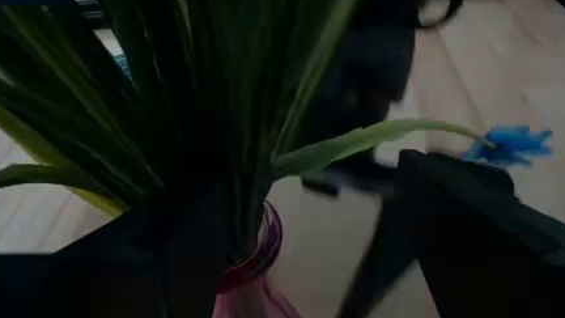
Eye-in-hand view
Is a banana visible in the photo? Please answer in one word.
No
how far sideways is the green stems located at (213, 83) from the tool tip
Tell me briefly.
Just about 24 millimetres to the left.
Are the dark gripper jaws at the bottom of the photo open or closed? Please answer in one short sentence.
The gripper jaws are open.
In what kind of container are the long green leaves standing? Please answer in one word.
Vase
